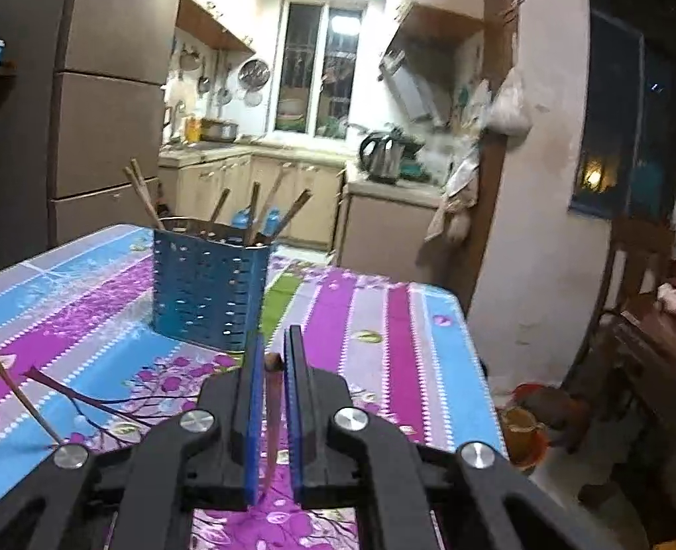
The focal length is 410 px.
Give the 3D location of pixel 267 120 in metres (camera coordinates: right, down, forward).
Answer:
(-0.619, -1.404, 3.478)

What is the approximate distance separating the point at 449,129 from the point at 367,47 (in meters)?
1.64

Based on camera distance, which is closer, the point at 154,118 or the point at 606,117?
the point at 154,118

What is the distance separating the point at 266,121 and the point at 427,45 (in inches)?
71.21

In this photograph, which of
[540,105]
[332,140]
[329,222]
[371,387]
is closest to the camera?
[371,387]

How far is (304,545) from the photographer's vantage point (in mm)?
260

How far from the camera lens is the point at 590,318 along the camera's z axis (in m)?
1.69

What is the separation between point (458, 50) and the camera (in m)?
2.06

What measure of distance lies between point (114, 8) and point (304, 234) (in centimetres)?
258.7

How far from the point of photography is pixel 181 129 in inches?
108.74

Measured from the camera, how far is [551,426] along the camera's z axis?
4.879ft

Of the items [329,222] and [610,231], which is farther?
[329,222]

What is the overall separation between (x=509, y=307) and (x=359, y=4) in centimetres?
303.7

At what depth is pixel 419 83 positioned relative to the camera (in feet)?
7.26

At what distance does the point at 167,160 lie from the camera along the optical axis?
1.76 meters

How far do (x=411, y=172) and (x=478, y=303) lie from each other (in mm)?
1002

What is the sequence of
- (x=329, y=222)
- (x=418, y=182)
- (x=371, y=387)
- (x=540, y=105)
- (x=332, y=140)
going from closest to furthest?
(x=371, y=387), (x=540, y=105), (x=418, y=182), (x=329, y=222), (x=332, y=140)

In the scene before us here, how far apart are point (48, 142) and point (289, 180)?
2.47 m

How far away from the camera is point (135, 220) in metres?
1.30

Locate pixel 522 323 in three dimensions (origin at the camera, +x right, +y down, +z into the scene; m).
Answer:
(0.834, 0.225, 1.691)

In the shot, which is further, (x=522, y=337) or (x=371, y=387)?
(x=522, y=337)

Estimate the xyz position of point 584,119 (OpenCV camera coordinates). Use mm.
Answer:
(1071, -614, 1402)

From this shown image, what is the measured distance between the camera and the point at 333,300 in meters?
0.70
